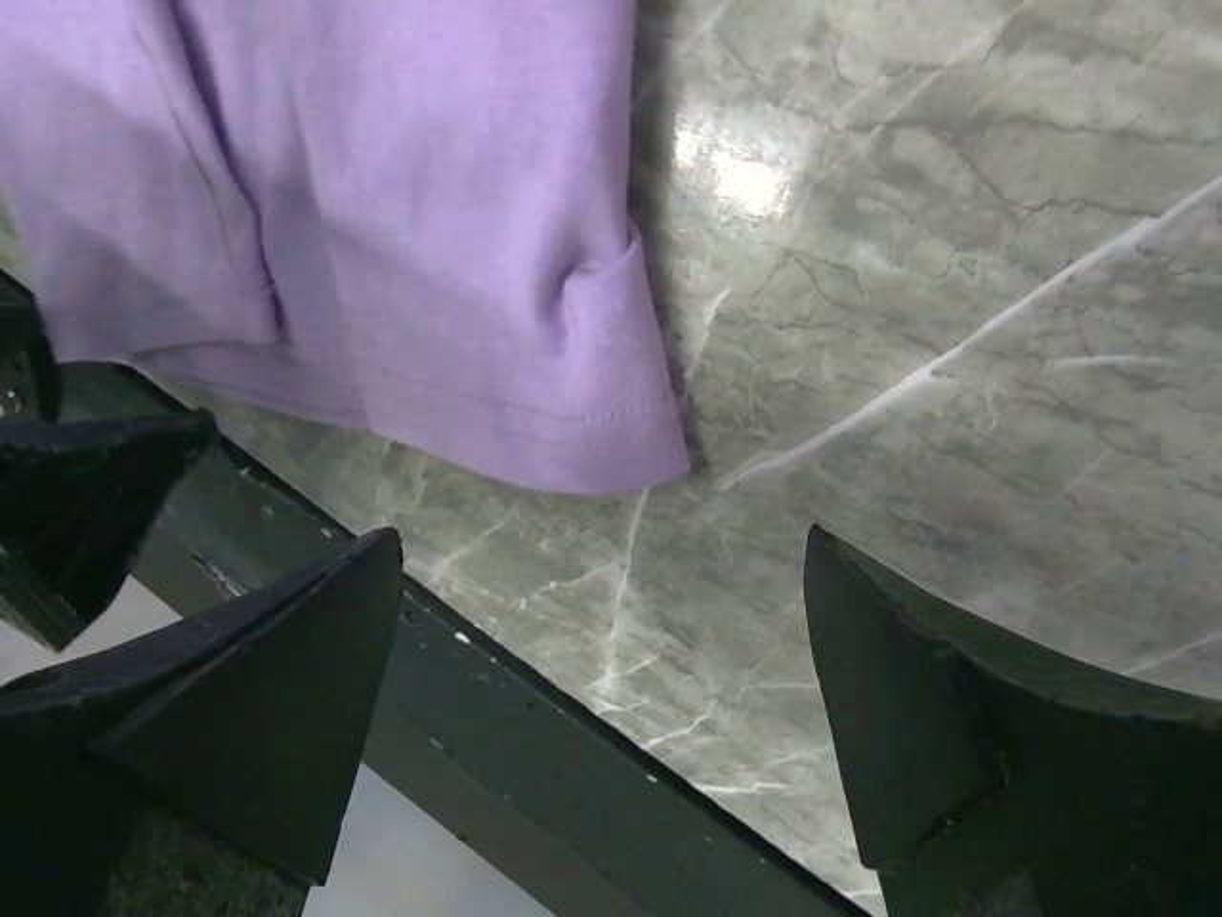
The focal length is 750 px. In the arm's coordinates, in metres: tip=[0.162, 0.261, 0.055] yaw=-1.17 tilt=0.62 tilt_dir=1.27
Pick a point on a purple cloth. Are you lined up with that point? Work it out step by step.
Purple cloth: at (333, 211)
Spot straight below the gripper: (669, 480)
Error right in the image ≈ -0.099 m
Error up in the image ≈ 0.052 m
Image right, in the arm's axes = (cos(yaw), sin(yaw)) = (cos(-1.17), sin(-1.17)) = (0.390, -0.921)
Image up, in the arm's axes = (-sin(yaw), cos(yaw)) = (0.921, 0.390)
Move = error right · image right + error up · image up = -0.099 · (0.390, -0.921) + 0.052 · (0.921, 0.390) = (0.009, 0.111) m
New position = tip + move = (0.162, 0.261) + (0.009, 0.111) = (0.171, 0.372) m
Distance to move = √(0.009² + 0.111²) = 0.111 m
Lined up (within 0.02 m)? 0.111 ≥ 0.02, so no
